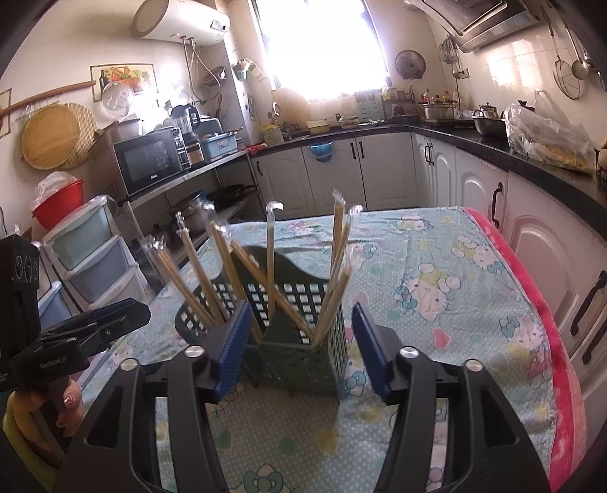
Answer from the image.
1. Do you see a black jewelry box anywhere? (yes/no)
no
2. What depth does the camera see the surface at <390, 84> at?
160 centimetres
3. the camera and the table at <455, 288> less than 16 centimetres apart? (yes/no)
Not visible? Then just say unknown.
no
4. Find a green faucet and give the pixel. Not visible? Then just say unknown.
unknown
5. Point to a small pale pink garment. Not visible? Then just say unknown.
unknown
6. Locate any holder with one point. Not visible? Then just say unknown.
<304, 357>
